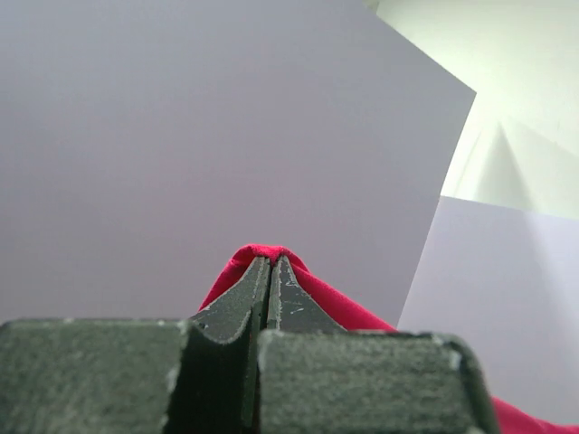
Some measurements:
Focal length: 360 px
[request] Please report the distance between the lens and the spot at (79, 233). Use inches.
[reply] Around 24.9 in
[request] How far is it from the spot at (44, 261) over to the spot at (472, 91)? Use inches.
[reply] Around 44.3 in
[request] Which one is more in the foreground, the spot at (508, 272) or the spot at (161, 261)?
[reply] The spot at (161, 261)
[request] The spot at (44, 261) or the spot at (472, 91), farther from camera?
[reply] The spot at (472, 91)
